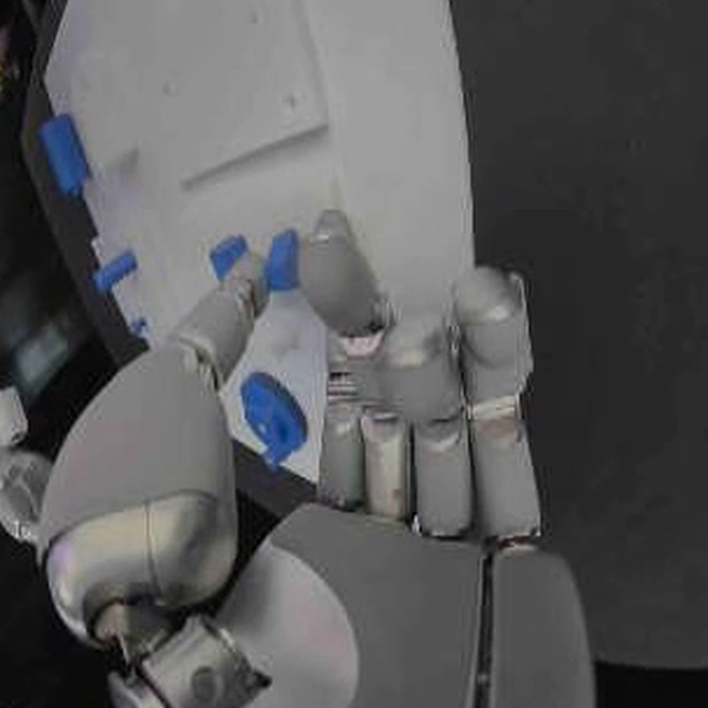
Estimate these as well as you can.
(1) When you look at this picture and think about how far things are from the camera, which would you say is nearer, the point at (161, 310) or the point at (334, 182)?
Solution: point at (334, 182)
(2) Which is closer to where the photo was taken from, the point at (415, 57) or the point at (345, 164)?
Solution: point at (415, 57)
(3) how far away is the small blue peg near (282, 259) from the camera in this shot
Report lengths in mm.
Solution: 126
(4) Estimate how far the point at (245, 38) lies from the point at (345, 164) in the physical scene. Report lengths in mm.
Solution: 61
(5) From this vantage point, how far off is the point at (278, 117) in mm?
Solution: 113
